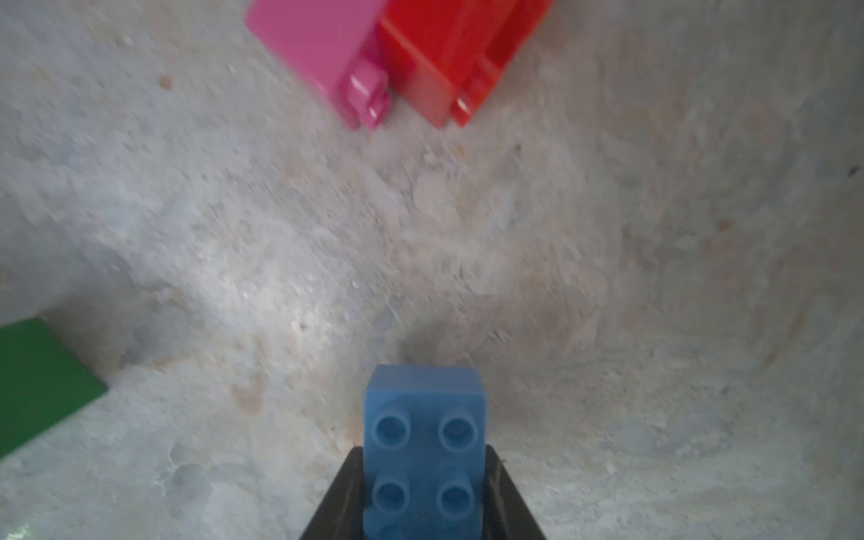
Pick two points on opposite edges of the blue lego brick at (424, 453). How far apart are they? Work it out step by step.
Physical size: about 3.1 cm
Edge pixels: (363, 452), (484, 454)
Size in pixels = sqrt((484 - 363)^2 + (454 - 452)^2) = 121 px
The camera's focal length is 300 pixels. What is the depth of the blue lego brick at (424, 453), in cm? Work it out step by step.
Depth = focal length * physical size / size in pixels = 300 * 3.1 / 121 = 7.7 cm
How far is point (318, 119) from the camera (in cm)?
8.9
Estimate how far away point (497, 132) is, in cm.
9.2
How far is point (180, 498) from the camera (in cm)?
11.9
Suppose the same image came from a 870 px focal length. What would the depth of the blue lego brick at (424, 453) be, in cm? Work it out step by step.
Depth = focal length * physical size / size in pixels = 870 * 3.1 / 121 = 22.3 cm
